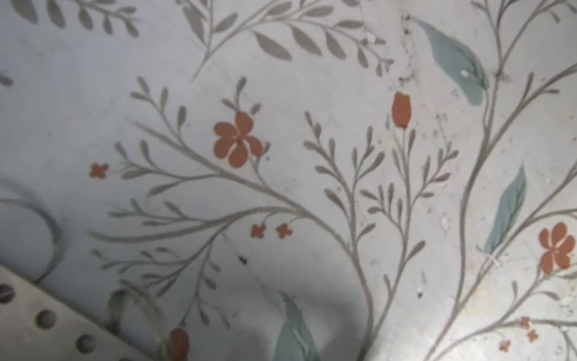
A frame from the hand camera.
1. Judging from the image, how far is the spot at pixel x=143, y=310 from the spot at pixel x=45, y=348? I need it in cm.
2.1 centimeters
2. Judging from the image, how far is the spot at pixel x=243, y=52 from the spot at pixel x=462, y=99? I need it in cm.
6.6 centimeters
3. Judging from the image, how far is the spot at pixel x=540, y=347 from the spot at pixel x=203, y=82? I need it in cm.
12.8 centimeters
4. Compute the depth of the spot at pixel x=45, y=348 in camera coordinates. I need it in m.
0.102 meters
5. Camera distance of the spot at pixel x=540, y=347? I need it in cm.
11.6 centimeters
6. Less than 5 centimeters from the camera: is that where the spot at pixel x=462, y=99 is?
no
